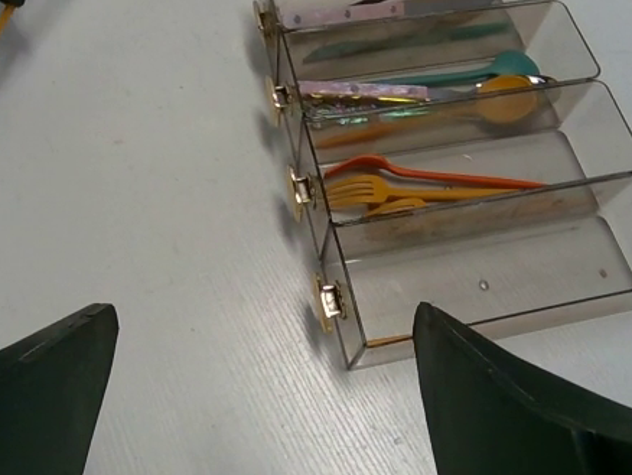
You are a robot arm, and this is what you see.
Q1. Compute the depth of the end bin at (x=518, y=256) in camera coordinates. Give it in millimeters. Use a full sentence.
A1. From the viewpoint of this photo, the end bin at (x=518, y=256) is 419 mm away.

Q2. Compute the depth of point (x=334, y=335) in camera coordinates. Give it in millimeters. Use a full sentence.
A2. From the viewpoint of this photo, point (x=334, y=335) is 381 mm away.

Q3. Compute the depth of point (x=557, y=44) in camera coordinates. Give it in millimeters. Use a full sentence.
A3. From the viewpoint of this photo, point (x=557, y=44) is 460 mm away.

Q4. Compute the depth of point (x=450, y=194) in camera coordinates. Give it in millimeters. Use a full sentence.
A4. From the viewpoint of this photo, point (x=450, y=194) is 429 mm away.

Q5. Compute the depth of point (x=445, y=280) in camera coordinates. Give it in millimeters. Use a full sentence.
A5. From the viewpoint of this photo, point (x=445, y=280) is 405 mm away.

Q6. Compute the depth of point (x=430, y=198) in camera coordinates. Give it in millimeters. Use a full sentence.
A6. From the viewpoint of this photo, point (x=430, y=198) is 428 mm away.

